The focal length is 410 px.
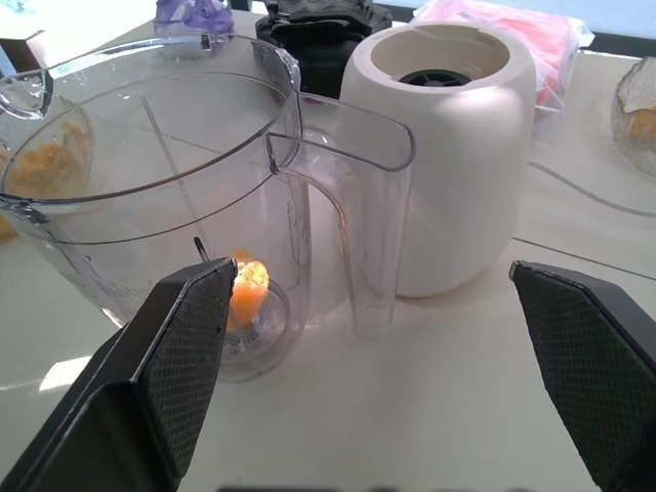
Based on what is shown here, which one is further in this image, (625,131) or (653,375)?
(625,131)

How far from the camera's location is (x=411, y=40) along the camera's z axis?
26.3cm

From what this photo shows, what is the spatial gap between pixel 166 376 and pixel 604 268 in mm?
328

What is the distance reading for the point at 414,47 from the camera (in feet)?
0.865

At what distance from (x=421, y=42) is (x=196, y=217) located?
20.6 cm

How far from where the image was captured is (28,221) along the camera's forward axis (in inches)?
4.96

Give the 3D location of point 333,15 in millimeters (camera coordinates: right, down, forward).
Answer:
(14, -302, 523)

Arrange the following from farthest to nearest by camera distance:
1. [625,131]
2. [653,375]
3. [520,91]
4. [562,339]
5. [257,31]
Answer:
[257,31] → [625,131] → [520,91] → [562,339] → [653,375]

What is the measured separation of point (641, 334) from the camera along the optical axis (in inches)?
2.49

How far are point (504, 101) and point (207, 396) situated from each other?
211 mm

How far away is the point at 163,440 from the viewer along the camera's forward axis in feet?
0.202

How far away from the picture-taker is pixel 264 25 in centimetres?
56.5

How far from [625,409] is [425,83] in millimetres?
227

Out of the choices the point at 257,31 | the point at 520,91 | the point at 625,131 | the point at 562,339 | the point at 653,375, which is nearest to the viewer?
the point at 653,375

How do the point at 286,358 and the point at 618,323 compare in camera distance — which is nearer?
the point at 618,323

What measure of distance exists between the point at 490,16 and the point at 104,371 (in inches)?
21.62

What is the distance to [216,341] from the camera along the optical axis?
0.286ft

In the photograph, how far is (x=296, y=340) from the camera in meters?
0.277

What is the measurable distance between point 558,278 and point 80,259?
148 millimetres

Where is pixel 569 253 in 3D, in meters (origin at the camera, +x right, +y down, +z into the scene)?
(0.189, 0.005, 0.306)

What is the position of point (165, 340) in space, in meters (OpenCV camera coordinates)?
(-0.025, 0.015, 0.064)

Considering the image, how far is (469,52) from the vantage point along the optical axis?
248 millimetres

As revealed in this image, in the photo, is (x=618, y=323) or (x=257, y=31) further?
(x=257, y=31)
